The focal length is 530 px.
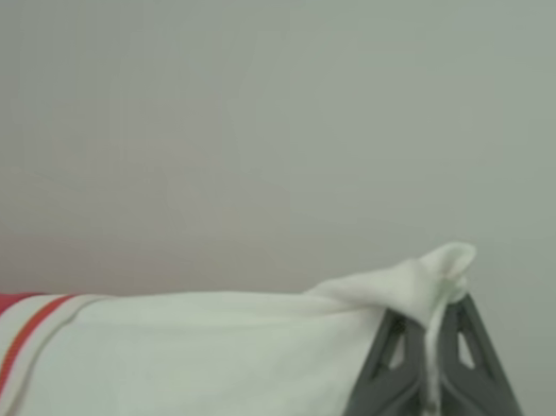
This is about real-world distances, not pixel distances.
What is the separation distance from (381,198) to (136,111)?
12.5cm

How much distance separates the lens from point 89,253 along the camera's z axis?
0.315 meters

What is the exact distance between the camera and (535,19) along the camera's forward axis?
224mm

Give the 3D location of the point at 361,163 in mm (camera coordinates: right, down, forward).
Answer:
(42, -23, 263)

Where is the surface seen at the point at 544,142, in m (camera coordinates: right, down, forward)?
(0.129, -0.035, 0.237)

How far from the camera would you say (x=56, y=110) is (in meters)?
0.294

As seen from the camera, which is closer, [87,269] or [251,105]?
[251,105]

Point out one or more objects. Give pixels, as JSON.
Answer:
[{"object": "garment", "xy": [170, 393]}]

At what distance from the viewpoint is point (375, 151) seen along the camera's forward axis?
10.22 inches

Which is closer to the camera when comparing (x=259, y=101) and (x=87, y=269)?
(x=259, y=101)

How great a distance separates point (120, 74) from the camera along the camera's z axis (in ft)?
0.919

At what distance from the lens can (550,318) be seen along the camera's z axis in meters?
0.262

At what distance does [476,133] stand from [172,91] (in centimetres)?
14.7

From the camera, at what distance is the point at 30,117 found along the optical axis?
0.298m

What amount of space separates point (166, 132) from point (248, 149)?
0.040 m

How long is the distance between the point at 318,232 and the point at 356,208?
0.082 feet

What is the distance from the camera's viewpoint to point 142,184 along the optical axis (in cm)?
29.5
